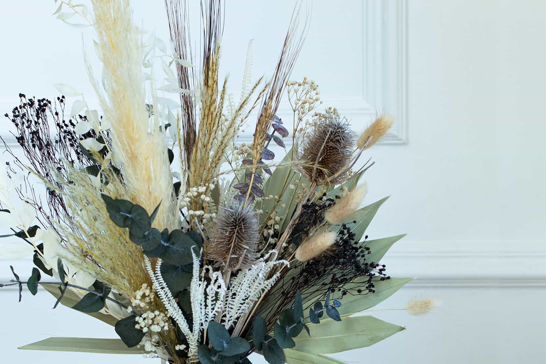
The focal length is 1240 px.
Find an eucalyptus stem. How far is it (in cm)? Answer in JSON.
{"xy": [69, 286], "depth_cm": 124.7}
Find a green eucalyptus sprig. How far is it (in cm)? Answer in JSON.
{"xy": [289, 328], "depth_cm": 121.4}
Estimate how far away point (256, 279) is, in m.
1.22
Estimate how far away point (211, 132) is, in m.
1.19
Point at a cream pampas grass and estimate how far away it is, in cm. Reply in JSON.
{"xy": [127, 89], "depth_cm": 114.2}
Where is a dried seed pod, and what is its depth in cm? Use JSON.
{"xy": [328, 150], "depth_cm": 119.9}
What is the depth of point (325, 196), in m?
1.26
